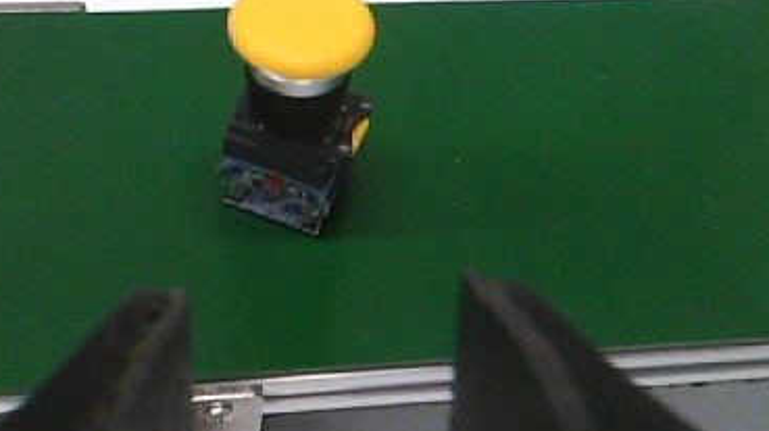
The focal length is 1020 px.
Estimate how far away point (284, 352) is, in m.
0.283
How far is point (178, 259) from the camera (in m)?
0.302
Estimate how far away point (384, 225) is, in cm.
31.5
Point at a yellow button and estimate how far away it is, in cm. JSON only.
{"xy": [299, 26], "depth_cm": 25.9}
